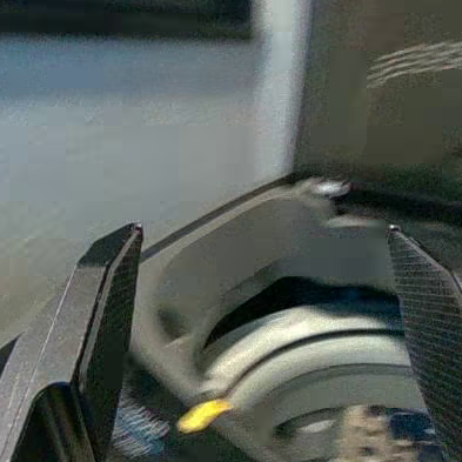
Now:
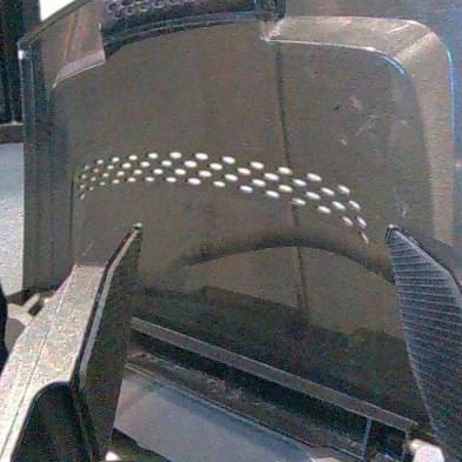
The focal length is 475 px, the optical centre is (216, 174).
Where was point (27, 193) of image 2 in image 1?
[297, 82]
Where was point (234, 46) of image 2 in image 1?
out of view
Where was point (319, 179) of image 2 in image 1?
out of view
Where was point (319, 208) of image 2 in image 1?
out of view
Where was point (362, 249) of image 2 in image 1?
out of view
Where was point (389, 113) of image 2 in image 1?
out of view
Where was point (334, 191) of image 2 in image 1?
out of view
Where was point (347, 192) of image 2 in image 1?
out of view
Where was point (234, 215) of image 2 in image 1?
out of view
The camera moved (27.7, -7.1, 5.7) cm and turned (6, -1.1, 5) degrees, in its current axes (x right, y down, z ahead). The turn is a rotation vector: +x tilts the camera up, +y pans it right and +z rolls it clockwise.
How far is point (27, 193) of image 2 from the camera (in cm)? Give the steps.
Same point in image 1: (297, 82)
Lens distortion: small
Corrected for the turn = (297, 82) rotated by (-6, 1.1, -5) degrees = (299, 126)
Disparity in x = 299 - 27 = 272 px
Pixels from centre = 299 - 216 = 83 px
Depth = (focal length * move right - pixels from centre * move ahead) / disparity = (475 * 27.7 - 83 * 5.7) / 272 = (13157.5 - 473.1) / 272 = 12684.4 / 272 = 46.6 cm
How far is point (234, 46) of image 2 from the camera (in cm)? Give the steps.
Same point in image 1: out of view, so can't triangulate
Depth ≈ 29.6 cm
